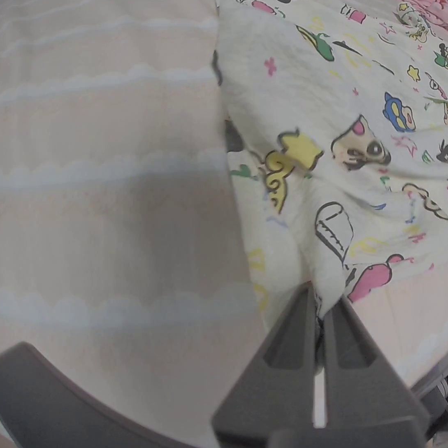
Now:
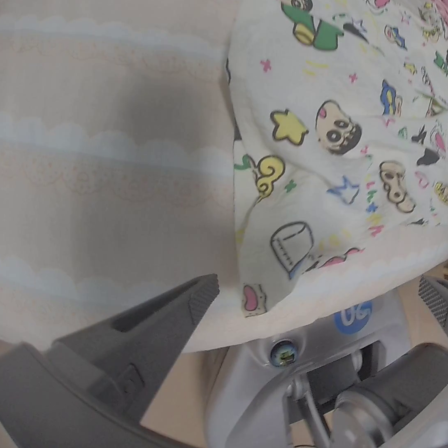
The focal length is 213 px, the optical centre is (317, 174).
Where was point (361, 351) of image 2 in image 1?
[446, 380]
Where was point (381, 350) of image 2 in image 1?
out of view
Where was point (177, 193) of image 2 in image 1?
[212, 340]
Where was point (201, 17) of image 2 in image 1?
[172, 117]
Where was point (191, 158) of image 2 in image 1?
[214, 297]
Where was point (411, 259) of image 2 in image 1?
out of view
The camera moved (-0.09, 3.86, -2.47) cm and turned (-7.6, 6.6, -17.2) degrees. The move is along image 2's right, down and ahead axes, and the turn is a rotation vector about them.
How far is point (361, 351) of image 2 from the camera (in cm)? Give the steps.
Same point in image 1: (446, 380)
Lens distortion: too large to triangulate
Depth ≈ 39.8 cm
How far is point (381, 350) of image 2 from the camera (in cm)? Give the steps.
Same point in image 1: out of view, so can't triangulate
Depth ≈ 40.4 cm
